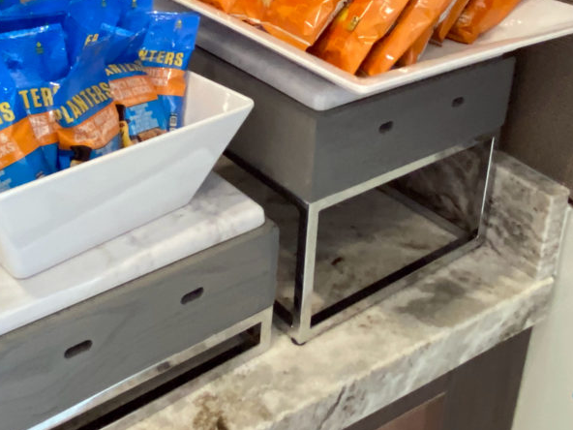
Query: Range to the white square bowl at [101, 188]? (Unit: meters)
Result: ~0.847m.
